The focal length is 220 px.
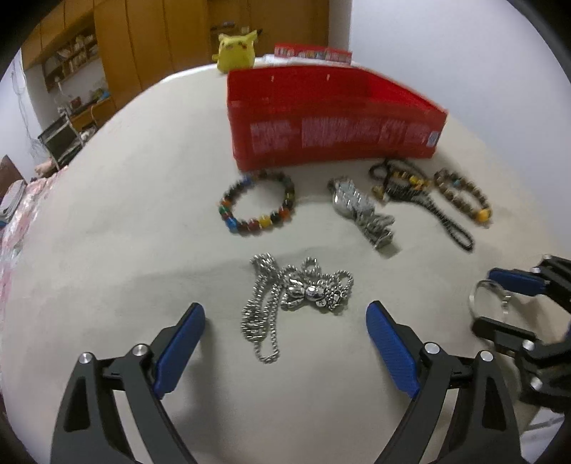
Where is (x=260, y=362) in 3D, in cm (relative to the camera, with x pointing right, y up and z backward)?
(-1.3, -6.2, -10.0)

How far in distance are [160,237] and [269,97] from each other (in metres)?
0.31

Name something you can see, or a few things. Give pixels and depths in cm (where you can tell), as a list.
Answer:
- silver bangle (485, 297)
- red tin box (332, 118): 16.5 cm
- silver chain (296, 296)
- colourful bead bracelet (256, 203)
- metal watch (360, 210): 14.9 cm
- black bead necklace (421, 194)

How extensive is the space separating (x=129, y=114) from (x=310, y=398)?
0.66m

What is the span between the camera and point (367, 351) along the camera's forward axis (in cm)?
10.2

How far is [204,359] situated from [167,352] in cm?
3.7

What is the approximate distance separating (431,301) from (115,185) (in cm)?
32.8

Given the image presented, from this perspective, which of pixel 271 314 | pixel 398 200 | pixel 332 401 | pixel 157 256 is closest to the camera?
pixel 332 401

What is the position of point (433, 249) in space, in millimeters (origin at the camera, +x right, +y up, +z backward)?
(112, -5, -140)

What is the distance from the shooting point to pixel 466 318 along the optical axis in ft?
0.35

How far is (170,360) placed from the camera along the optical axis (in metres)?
0.07

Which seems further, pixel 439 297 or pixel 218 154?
pixel 218 154

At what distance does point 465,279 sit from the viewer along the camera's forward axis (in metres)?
0.12

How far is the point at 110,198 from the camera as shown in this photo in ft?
0.60

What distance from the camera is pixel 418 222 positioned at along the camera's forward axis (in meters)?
0.16

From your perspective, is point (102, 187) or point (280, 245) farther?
point (102, 187)

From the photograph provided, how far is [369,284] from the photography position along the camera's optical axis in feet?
0.41

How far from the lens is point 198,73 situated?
65.4 cm
